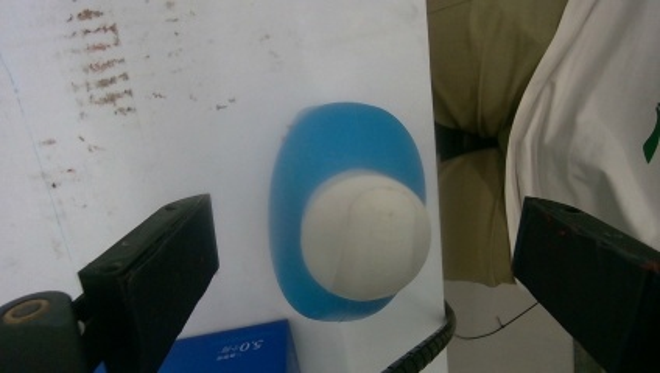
1. What distance separates point 33,195 from the camera? Reply in plain English.
24.2 cm from the camera.
2. Could you figure out which of point 540,320 and point 590,174 is farther away? Reply in plain English.
point 540,320
3. How far away does point 91,41 sit from the point where this was shot? Reply in plain English.
Estimated at 22.8 cm.
4. Check which of point 175,30 and point 632,308 is farther from the camera. Reply in plain English.
Looks like point 175,30.
